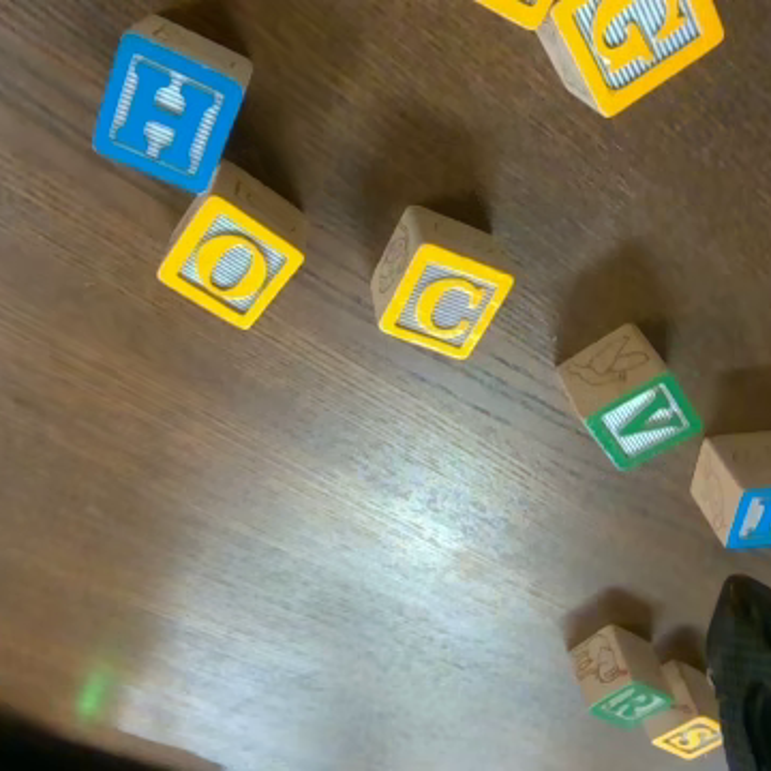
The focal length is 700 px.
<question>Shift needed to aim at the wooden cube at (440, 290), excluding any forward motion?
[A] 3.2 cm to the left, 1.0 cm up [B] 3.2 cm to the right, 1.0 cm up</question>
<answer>[B] 3.2 cm to the right, 1.0 cm up</answer>
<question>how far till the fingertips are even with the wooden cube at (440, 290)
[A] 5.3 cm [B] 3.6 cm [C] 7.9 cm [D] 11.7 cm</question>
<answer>[D] 11.7 cm</answer>
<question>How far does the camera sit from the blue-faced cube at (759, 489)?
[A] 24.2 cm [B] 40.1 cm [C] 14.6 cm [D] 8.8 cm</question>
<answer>[A] 24.2 cm</answer>
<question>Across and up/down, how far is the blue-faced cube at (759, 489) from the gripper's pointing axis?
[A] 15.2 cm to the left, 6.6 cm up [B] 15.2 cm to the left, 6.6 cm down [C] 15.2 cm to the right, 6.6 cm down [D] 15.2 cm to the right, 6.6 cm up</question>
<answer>[C] 15.2 cm to the right, 6.6 cm down</answer>
